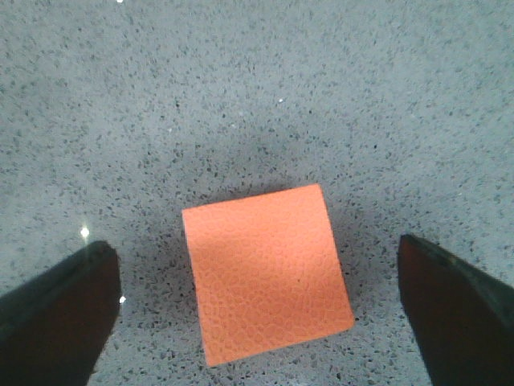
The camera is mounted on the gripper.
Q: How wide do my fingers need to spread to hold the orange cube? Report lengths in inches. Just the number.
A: 2.3
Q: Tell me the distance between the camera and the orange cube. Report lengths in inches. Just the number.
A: 6.1
